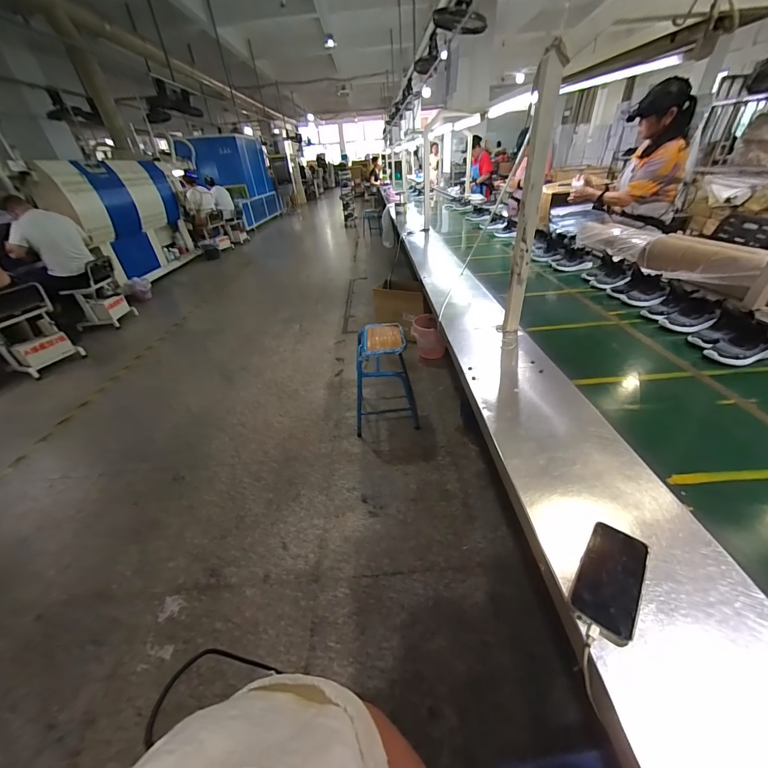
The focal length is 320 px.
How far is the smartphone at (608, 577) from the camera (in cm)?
47.5
